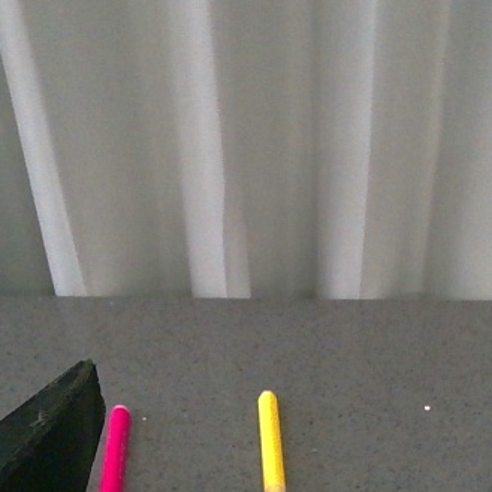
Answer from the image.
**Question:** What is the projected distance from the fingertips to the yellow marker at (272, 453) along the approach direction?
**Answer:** 23.5 cm

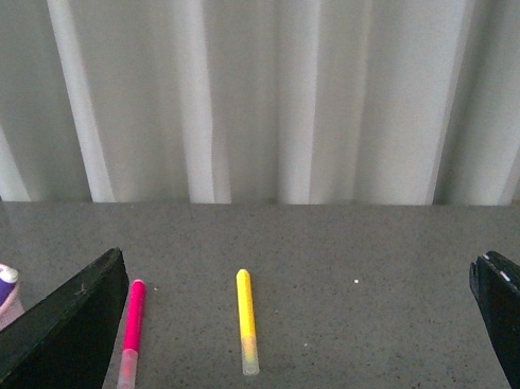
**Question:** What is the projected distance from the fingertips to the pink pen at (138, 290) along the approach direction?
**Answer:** 26.7 cm

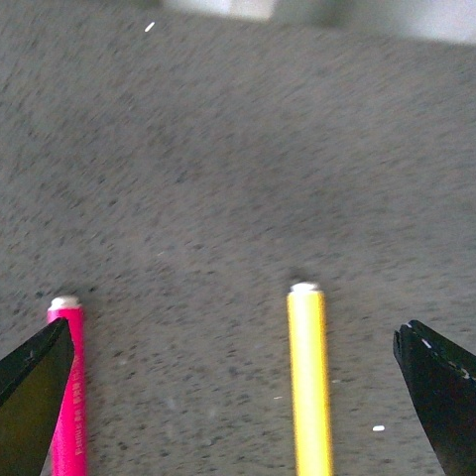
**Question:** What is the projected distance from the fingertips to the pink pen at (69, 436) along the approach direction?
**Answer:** 3.6 cm

